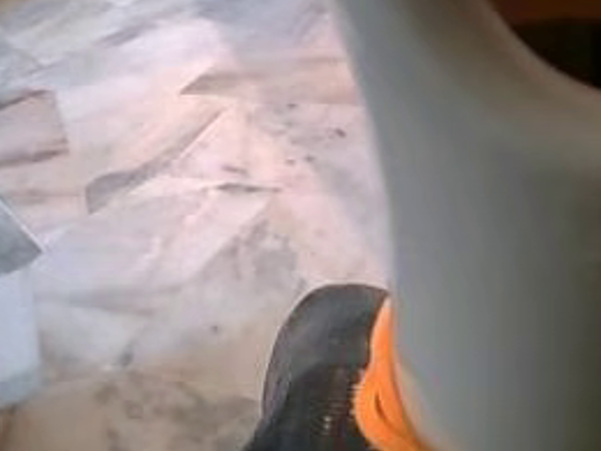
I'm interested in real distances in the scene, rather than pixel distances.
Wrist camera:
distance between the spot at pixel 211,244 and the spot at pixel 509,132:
151 cm
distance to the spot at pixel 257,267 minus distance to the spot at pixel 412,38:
142 cm
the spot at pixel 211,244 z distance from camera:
156 cm
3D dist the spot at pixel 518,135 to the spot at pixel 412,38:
1 cm
